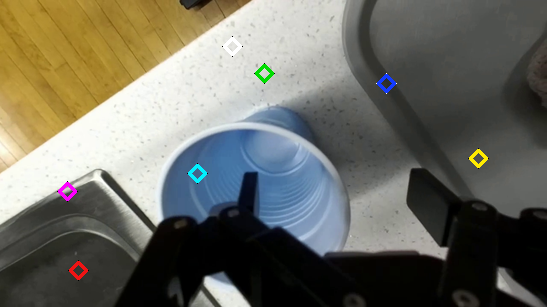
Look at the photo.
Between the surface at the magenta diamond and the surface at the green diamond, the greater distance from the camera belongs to the surface at the magenta diamond.
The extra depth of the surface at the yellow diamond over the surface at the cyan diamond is 6.3 cm.
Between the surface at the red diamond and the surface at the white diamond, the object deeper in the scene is the surface at the red diamond.
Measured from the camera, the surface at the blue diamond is 22.7 cm away.
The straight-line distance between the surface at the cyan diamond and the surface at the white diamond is 10.7 cm.
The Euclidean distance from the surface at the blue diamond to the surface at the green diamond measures 9.0 cm.
